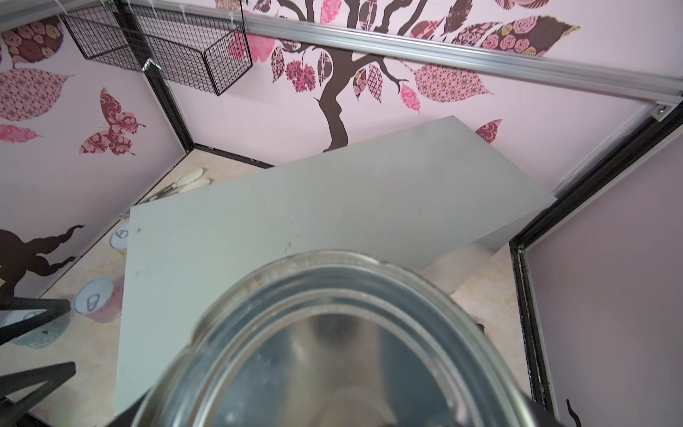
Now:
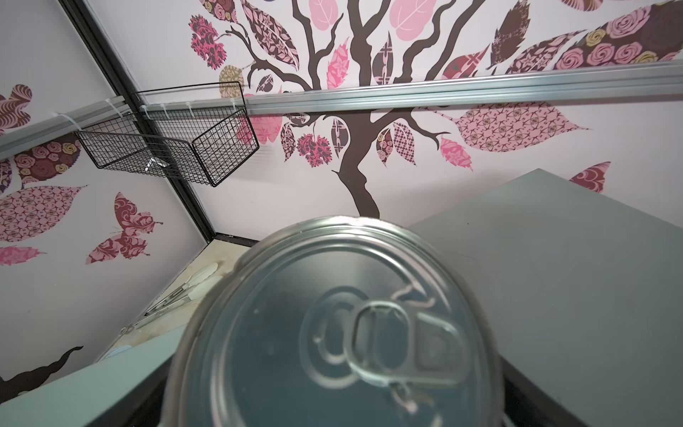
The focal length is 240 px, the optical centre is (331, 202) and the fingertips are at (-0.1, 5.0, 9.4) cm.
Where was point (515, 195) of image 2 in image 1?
[444, 138]
